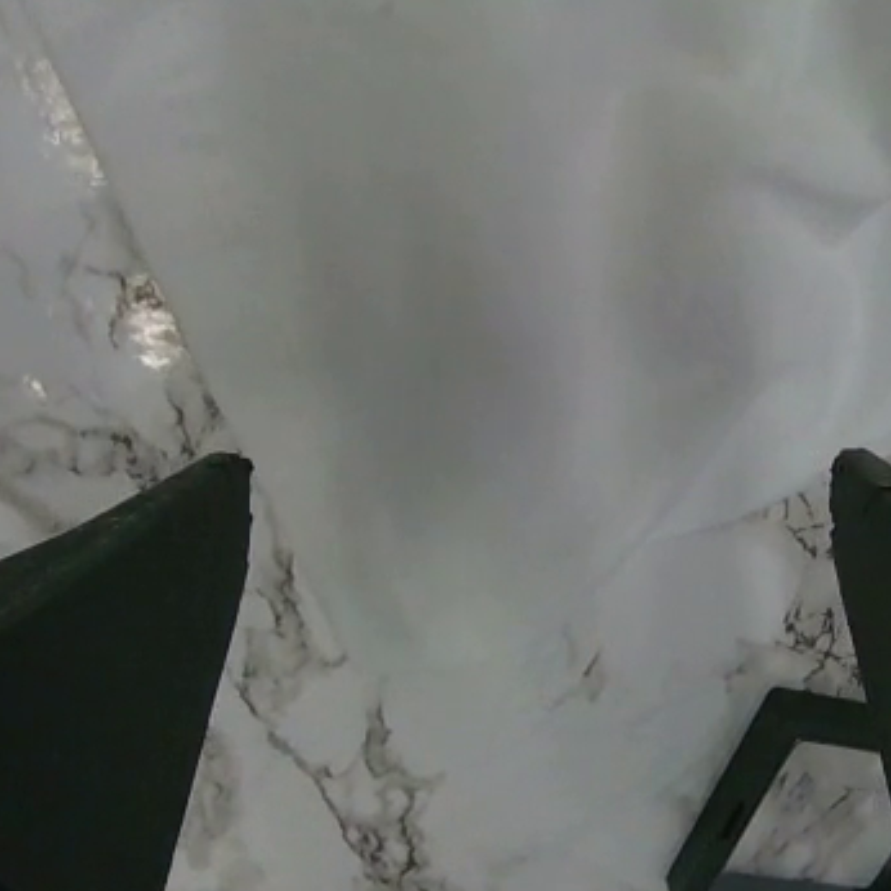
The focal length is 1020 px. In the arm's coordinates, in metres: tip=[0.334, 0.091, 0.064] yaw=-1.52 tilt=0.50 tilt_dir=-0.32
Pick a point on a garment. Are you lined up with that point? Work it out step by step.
Garment: pixel (611, 112)
Where the gripper would land: (492, 341)
Gap right in the picture ≈ 0.023 m
Gap up in the picture ≈ 0.043 m
Picture right, in the arm's axes = (cos(yaw), sin(yaw)) = (cos(-1.52), sin(-1.52)) = (0.051, -0.999)
Picture up, in the arm's axes = (-sin(yaw), cos(yaw)) = (0.999, 0.051)
Move = gap right × picture right + gap up × picture up = 0.023 × (0.051, -0.999) + 0.043 × (0.999, 0.051) = (0.044, -0.021) m
Target = tip + move = (0.334, 0.091) + (0.044, -0.021) = (0.378, 0.070) m
Distance to move = √(0.044² + (-0.021)²) = 0.049 m
Lined up (within 0.02 m)? 0.049 ≥ 0.02, so no
